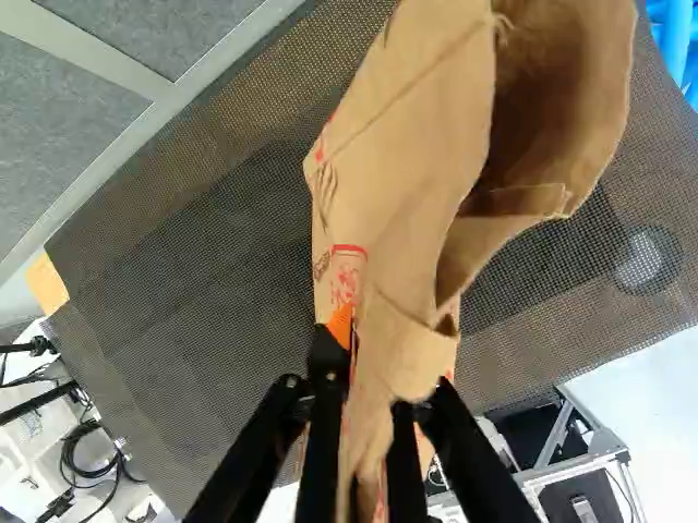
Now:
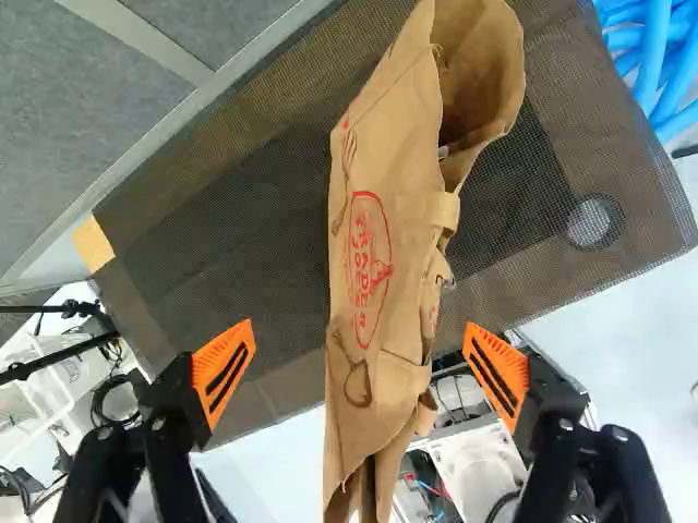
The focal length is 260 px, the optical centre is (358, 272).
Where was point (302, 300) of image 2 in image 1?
[286, 352]
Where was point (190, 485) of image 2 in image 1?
on the gripper
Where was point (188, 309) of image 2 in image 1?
[153, 361]
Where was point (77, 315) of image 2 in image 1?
[47, 352]
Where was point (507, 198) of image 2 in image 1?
[538, 231]
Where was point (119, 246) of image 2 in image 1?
[74, 288]
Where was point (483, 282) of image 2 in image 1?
[508, 333]
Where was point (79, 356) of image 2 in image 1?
[37, 411]
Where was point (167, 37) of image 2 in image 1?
[102, 42]
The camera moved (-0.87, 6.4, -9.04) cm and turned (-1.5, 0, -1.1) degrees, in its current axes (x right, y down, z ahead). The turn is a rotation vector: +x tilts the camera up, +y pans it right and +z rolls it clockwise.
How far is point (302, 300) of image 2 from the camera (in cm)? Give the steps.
Same point in image 1: (286, 352)
Lens distortion: small
With the camera's turn undone = (286, 352) rotated by (1.5, 0, 1.1) degrees = (285, 343)
Shift in y = 343 − 300 = 43 px
Pixels from centre = 343 − 272 = 71 px
Depth = (focal length × move down − pixels from centre × move ahead) / shift = (260 × 6.4 − 71 × (-9.04)) / 43 = (1664 − (-641.84)) / 43 = 2305.84 / 43 = 53.6 cm
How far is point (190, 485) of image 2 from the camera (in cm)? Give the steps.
Same point in image 1: it moves with the camera, so can't triangulate
Depth ≈ 8.3 cm
